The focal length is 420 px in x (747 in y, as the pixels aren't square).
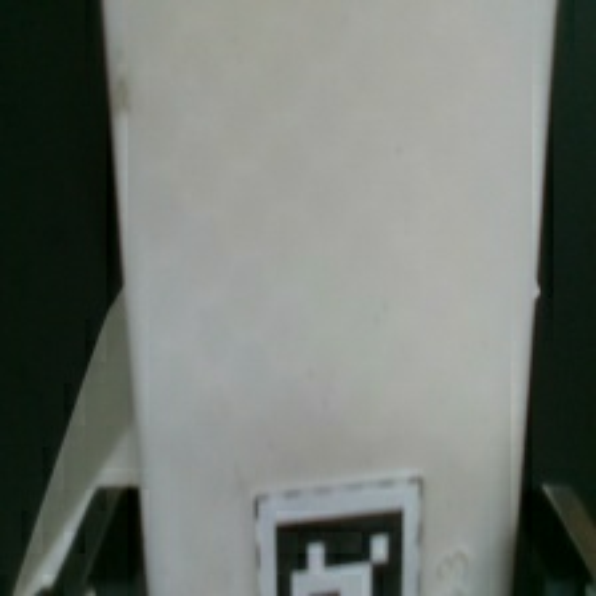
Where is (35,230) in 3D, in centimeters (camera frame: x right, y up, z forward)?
(-13.1, 1.7, 20.7)

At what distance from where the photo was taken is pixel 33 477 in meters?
0.222

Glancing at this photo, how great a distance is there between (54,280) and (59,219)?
0.018m

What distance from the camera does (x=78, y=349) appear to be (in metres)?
0.217

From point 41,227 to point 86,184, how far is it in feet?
0.083

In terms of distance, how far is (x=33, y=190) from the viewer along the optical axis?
0.205 metres

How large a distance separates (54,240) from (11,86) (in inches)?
1.73

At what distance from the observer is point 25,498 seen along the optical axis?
0.222 meters

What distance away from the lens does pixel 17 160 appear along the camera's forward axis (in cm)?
20.2

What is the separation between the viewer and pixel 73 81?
20.0 centimetres

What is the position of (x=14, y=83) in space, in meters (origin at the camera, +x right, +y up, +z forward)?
(-0.135, 0.055, 0.197)

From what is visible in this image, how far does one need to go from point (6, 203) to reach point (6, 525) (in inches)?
3.81

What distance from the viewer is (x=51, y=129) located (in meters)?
0.202

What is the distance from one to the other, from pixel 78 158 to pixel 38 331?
5.4 cm

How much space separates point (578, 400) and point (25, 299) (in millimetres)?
324

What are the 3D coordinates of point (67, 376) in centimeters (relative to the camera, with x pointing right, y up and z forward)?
(-12.1, -2.4, 21.8)

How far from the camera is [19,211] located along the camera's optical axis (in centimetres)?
20.6

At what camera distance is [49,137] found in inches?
7.97
